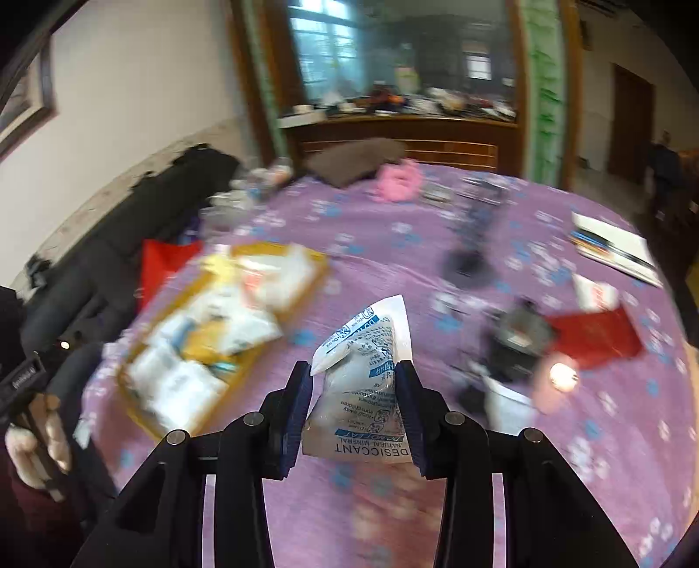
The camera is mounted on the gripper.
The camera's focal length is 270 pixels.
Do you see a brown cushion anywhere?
yes
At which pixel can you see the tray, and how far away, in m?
(130,393), 0.234 m
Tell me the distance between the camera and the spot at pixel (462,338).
0.271 m
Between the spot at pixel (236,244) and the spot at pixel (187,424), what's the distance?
0.336 m
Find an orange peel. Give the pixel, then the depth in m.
I don't see an orange peel.
